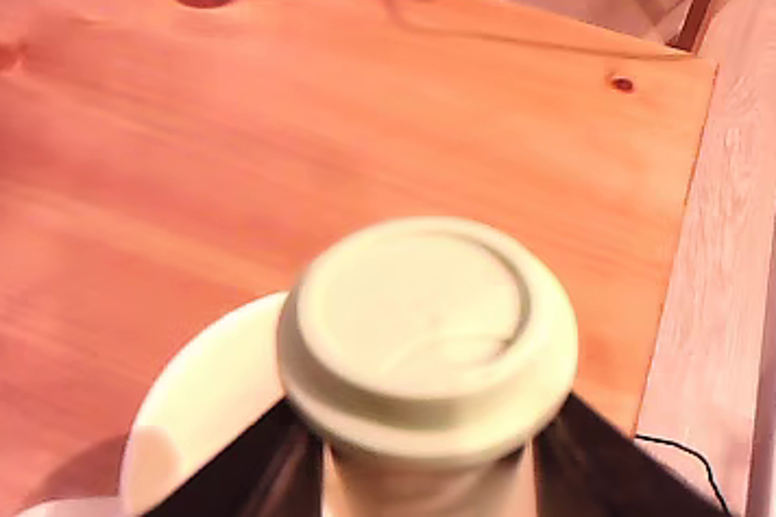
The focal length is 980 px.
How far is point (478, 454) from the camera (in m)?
0.109
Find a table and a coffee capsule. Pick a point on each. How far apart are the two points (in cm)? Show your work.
Table: at (9, 203), depth ≈ 31.9 cm
Coffee capsule: at (428, 352), depth ≈ 11.1 cm
Gap in the image plane ≈ 12.7 cm
Depth gap = 31.9 - 11.1 = 20.8 cm
Total distance = √(gap in the image plane² + depth gap²) = √(12.7² + 20.8²) = 24.4 cm
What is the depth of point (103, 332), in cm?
28.9
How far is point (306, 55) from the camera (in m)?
0.382
